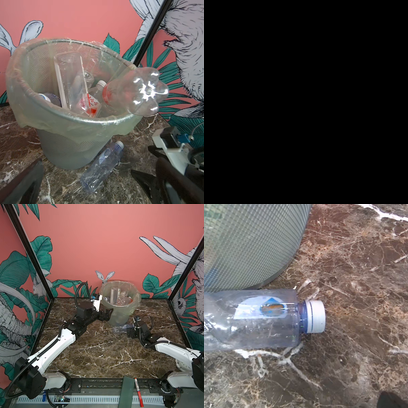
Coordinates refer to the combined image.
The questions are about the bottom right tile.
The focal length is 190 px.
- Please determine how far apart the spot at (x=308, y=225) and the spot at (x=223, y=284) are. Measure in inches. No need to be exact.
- The distance is about 6 inches.
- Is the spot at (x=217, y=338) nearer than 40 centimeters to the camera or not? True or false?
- true
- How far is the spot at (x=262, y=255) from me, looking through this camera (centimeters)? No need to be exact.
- Roughly 18 centimeters from the viewpoint.
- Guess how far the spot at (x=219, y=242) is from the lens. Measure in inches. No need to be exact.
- The camera is 5 inches from the spot at (x=219, y=242).
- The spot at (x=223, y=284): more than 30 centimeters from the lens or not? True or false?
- false
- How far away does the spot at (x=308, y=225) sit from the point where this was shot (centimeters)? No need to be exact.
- Roughly 27 centimeters.
